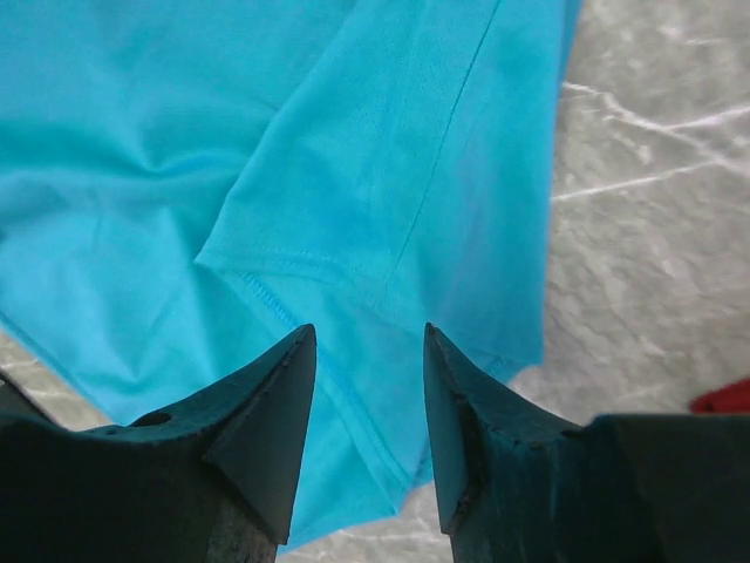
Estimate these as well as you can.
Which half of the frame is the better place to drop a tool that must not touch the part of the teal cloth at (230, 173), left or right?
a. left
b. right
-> b. right
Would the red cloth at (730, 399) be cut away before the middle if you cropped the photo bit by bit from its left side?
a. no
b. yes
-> a. no
